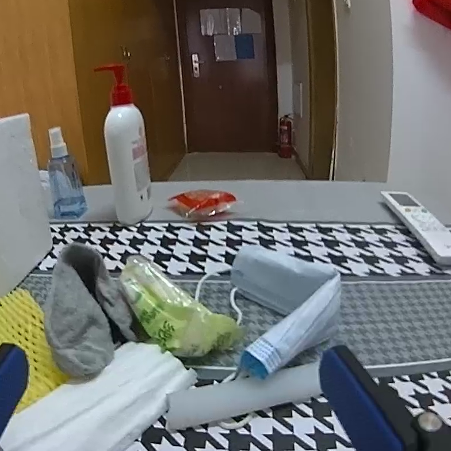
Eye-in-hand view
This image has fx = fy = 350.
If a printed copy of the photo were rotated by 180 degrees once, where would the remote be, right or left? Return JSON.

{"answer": "left"}

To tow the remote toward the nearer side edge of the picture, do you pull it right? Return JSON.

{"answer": "yes"}

